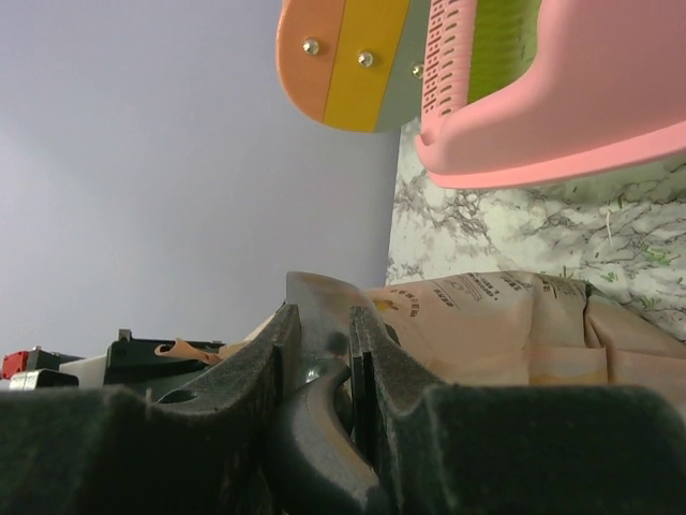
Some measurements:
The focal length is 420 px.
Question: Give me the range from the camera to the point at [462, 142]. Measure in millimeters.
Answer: Roughly 274 mm from the viewpoint.

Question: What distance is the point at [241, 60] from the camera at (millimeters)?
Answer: It's roughly 784 mm from the lens.

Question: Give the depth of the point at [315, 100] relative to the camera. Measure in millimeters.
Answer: Estimated at 606 mm.

